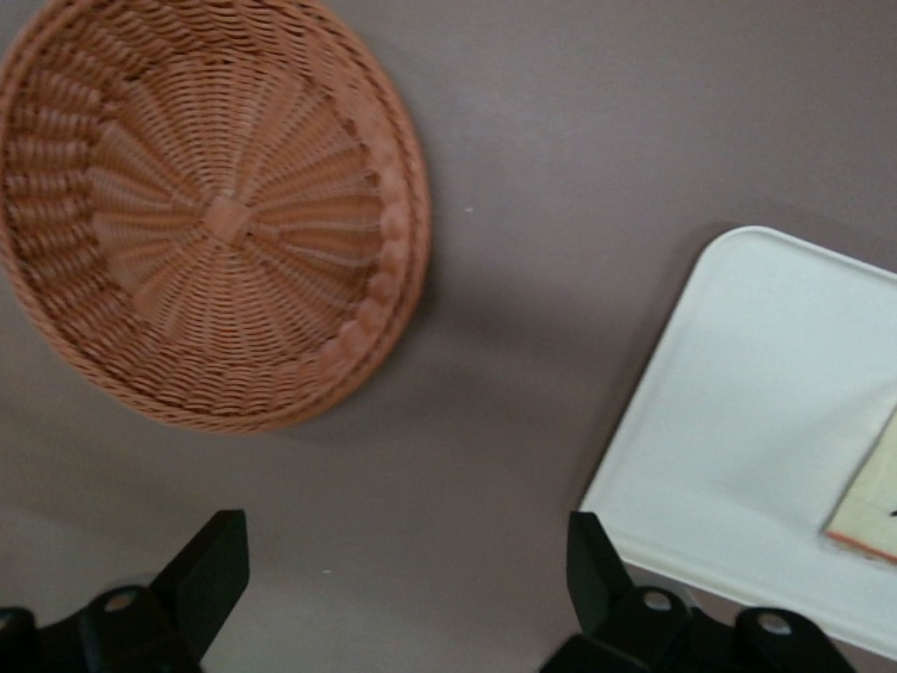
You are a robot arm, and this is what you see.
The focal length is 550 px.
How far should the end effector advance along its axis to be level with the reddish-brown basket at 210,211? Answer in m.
0.238 metres
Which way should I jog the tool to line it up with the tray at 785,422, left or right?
right
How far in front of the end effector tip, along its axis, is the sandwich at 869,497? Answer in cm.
21.6 centimetres
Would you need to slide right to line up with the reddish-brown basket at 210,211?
nope
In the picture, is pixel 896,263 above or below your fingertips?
above
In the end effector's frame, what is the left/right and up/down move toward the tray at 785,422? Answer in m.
right: 0.252 metres, down: 0.041 metres
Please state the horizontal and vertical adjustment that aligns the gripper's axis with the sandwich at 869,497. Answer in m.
right: 0.317 metres, down: 0.096 metres
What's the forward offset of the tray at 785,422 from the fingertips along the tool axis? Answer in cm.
21.8 centimetres
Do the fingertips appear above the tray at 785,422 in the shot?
nope
